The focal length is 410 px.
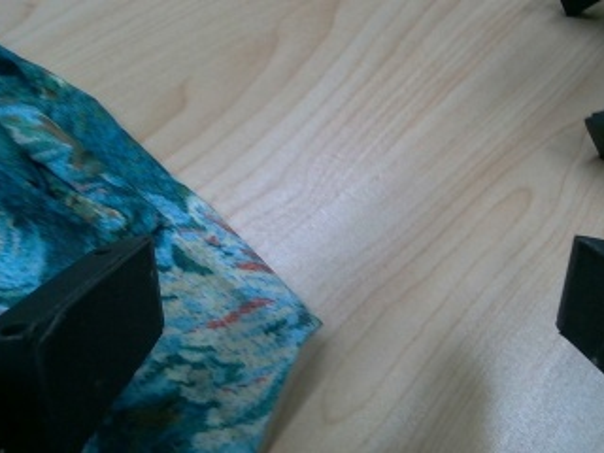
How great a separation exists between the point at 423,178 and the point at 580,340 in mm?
78

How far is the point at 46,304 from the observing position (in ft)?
0.202

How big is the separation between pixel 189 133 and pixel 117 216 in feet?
0.163

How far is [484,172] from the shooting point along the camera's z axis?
146 mm

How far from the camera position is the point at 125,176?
13.8cm

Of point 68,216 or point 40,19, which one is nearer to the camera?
point 68,216

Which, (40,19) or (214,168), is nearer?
(214,168)

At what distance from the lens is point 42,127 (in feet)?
0.456

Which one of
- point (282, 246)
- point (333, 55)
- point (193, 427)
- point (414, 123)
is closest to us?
point (193, 427)

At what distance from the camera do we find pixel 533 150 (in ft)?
0.498

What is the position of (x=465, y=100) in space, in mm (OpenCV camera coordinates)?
(67, -51, 165)

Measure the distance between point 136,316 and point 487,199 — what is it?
0.117 metres

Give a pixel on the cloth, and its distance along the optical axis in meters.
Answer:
(31,199), 0.116 meters

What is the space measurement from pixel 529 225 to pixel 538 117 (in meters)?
0.053

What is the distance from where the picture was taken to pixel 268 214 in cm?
13.8

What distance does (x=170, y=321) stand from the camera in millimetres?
112

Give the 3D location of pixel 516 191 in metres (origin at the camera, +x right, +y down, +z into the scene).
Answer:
(0.076, -0.012, 0.142)

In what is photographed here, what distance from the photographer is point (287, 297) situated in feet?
0.369
